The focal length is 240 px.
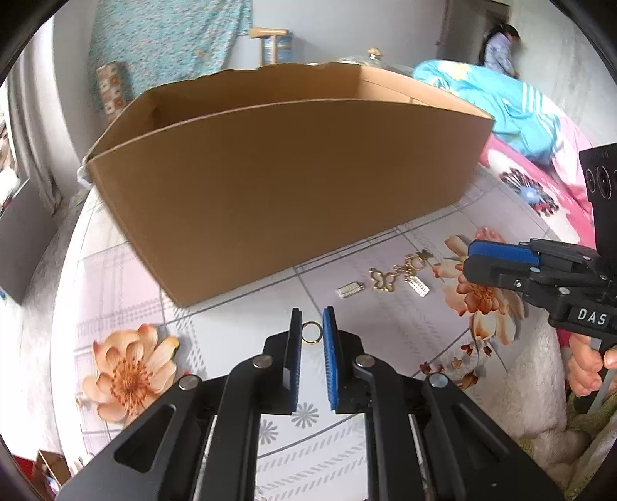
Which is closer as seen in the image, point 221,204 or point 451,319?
point 221,204

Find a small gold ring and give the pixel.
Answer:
(311, 332)

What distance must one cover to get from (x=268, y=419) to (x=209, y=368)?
4.7 centimetres

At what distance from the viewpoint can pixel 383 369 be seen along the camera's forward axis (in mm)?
75

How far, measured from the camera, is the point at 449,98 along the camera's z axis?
0.571 ft

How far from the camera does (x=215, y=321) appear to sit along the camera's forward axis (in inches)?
5.67

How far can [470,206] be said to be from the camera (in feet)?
0.776

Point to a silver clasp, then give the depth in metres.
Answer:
[350,289], 0.164 metres

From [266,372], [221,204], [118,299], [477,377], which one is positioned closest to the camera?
[266,372]

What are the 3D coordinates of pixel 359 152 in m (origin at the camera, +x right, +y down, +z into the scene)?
(0.027, -0.057, 0.114)

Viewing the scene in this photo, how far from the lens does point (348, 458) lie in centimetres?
9.6

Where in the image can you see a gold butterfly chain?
[389,279]

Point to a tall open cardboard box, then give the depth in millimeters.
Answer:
(289,184), 112 millimeters

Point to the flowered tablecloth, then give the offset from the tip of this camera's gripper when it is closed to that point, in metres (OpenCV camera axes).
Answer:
[385, 346], offset (0.050, 0.021, 0.009)

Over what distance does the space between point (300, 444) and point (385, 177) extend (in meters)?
0.169

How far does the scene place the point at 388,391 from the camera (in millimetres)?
65

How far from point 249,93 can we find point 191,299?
23.9 cm

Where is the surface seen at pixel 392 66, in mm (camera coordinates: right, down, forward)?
(347, -803, 690)

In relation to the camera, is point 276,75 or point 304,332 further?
point 276,75

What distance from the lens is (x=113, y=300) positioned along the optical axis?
142 millimetres

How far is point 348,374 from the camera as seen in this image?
0.261ft

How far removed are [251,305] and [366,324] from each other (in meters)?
0.077
